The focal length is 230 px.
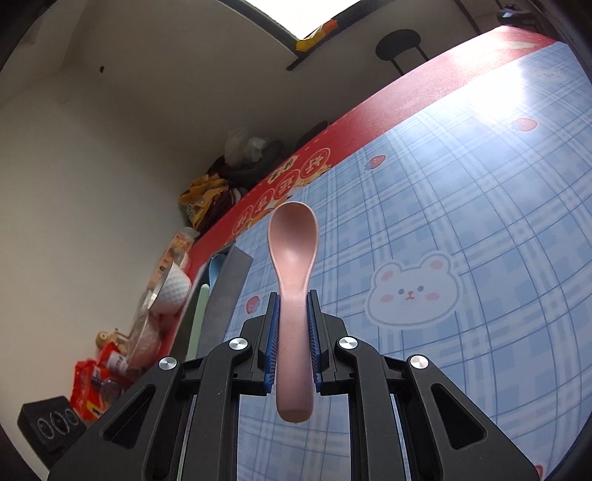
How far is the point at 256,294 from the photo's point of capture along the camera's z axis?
275mm

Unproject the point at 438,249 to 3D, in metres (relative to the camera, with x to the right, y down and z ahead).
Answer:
(0.097, 0.002, 0.129)

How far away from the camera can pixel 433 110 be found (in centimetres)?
20.6

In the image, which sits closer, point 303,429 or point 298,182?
point 303,429

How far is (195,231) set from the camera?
89.6 cm

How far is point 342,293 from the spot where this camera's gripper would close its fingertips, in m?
0.060

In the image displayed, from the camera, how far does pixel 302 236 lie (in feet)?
0.513

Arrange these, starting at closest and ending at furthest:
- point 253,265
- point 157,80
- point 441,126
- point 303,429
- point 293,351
point 293,351 → point 303,429 → point 441,126 → point 253,265 → point 157,80

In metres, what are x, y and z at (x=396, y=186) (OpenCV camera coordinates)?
(0.097, -0.055, 0.194)

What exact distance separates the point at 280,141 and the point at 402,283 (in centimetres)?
113.4

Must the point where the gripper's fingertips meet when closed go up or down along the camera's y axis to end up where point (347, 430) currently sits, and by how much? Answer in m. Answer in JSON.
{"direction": "down", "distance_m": 0.074}

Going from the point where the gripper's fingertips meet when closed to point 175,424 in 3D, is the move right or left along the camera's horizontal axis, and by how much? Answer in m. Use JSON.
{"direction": "left", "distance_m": 0.038}

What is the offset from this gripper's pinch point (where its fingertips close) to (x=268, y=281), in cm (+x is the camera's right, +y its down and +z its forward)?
(-2.9, 0.6, 14.2)

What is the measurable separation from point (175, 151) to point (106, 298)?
0.927 metres

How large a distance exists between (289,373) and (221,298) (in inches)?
8.41

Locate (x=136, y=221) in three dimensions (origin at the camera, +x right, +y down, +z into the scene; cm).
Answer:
(-70.5, -11.1, 86.3)

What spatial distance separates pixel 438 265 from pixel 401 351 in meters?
0.059

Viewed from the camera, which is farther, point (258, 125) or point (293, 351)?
point (258, 125)

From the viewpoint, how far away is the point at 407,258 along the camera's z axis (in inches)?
5.73

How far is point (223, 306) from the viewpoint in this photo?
0.282 metres

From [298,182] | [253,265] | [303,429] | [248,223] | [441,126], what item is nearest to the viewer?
[303,429]

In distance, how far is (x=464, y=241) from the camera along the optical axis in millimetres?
115

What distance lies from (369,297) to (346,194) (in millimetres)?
138

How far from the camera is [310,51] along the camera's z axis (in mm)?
792

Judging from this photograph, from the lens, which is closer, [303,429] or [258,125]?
[303,429]

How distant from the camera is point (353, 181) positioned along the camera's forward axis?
25.6cm

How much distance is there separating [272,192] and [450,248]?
384 mm
